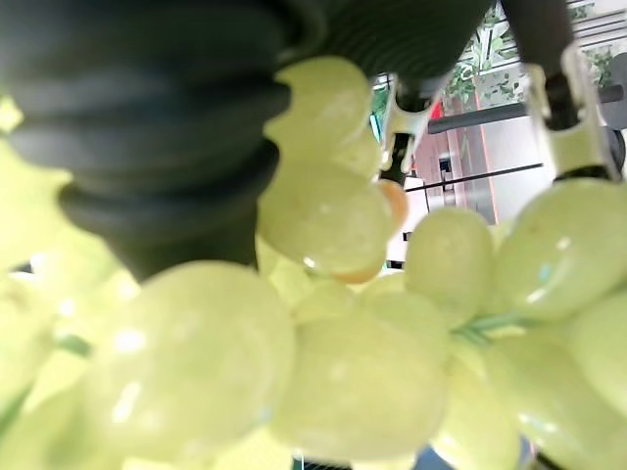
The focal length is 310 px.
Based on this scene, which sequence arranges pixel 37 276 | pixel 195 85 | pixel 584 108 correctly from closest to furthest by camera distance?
pixel 195 85, pixel 37 276, pixel 584 108

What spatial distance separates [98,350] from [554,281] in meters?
0.105

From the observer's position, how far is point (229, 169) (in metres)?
0.056

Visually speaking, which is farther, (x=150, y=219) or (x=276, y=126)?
(x=276, y=126)

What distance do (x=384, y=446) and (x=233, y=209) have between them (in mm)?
57

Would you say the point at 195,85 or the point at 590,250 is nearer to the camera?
the point at 195,85

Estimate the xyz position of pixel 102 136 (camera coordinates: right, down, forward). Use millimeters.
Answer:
(-30, -18, 48)

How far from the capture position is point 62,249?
7.3cm

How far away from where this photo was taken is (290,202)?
75 millimetres

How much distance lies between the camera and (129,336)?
0.057 meters

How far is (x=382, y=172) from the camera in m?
0.168

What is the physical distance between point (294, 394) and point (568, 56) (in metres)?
0.133

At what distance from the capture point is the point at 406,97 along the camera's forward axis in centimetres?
12.5

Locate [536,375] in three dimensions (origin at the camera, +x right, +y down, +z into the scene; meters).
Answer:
(0.061, 0.032, 0.081)

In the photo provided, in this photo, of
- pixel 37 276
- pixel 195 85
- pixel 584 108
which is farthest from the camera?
pixel 584 108

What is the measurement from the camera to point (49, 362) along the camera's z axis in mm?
73

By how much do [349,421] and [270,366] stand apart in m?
0.020

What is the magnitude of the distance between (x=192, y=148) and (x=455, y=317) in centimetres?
8.1

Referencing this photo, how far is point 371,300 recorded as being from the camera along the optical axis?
3.42 inches

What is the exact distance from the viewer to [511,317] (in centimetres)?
8.7

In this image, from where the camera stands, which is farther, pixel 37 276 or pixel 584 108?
pixel 584 108

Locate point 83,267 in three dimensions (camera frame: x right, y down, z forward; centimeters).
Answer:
(-5.2, 0.4, 7.5)

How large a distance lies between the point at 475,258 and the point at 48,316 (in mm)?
112
